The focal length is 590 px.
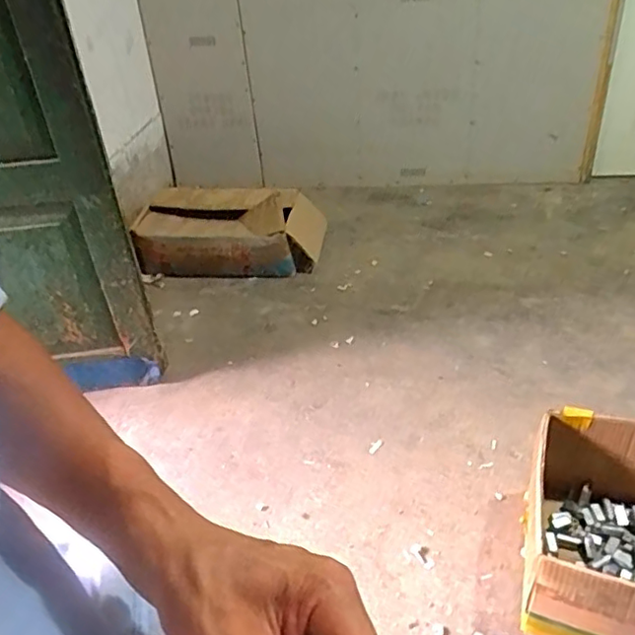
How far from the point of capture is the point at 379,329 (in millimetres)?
1547

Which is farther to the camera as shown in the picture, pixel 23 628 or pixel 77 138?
pixel 77 138

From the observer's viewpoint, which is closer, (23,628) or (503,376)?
(23,628)

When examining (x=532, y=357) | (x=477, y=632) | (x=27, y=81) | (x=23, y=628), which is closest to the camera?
(x=23, y=628)

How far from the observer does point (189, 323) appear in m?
1.631

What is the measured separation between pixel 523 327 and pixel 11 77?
124.6 cm

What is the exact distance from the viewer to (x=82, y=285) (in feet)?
4.047

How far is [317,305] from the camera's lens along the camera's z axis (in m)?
1.655

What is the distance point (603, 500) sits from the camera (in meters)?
1.046

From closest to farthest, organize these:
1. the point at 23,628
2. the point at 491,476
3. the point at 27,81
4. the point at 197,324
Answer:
1. the point at 23,628
2. the point at 27,81
3. the point at 491,476
4. the point at 197,324

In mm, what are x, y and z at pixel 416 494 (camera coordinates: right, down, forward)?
(189, 337, 1129)

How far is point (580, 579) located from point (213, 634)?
2.238ft

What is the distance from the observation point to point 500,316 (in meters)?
1.548

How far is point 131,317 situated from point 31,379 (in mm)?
990

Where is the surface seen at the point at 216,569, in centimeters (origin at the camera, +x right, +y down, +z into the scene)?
(-4.5, 11.1, 26.2)

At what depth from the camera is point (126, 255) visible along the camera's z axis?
4.044 ft

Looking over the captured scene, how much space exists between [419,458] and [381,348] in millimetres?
334

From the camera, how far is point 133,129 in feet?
6.700

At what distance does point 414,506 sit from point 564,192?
4.932ft

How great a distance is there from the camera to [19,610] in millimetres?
300

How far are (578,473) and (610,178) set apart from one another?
4.592 ft

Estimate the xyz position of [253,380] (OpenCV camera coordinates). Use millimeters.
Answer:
(-154, 151, 1431)
